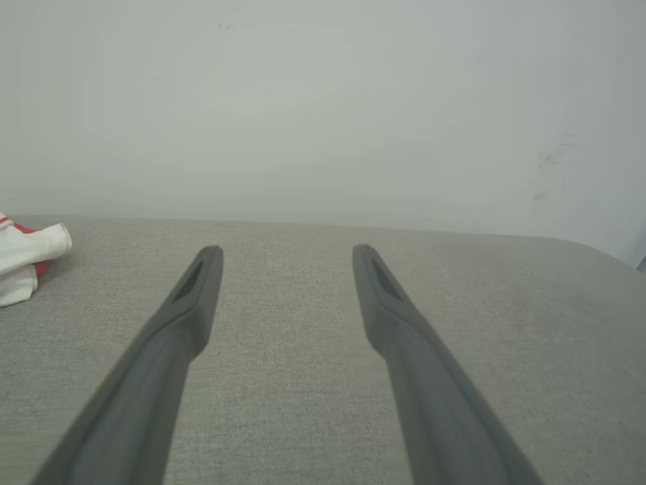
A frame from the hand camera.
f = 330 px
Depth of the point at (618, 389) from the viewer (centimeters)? It's 29.2cm away.
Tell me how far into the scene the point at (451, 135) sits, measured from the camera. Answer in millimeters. Somewhere near 668mm.
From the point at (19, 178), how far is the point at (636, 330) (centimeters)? Close to 92.3cm.
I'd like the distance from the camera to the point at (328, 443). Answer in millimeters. The camera is 206mm from the point at (328, 443).
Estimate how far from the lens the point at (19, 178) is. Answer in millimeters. I'd estimate 520mm.
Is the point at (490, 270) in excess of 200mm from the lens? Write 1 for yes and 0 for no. 1
